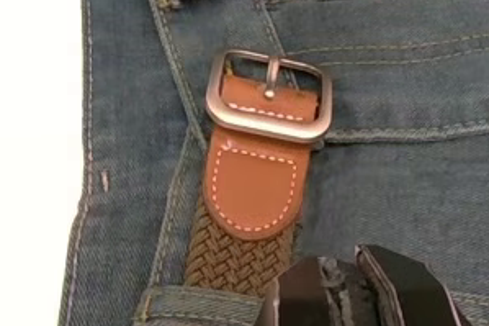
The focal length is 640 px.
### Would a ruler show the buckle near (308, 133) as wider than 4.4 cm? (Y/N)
N

